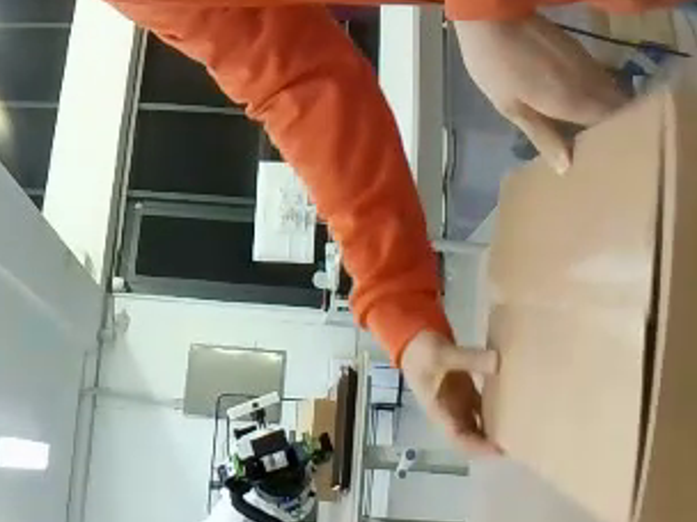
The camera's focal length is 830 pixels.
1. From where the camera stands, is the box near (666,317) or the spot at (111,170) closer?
the box near (666,317)
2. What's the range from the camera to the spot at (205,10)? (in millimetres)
750 millimetres
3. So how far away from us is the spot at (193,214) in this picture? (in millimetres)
5619 millimetres
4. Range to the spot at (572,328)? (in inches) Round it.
23 inches
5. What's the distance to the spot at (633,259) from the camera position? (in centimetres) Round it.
48 centimetres
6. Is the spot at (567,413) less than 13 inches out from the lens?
no
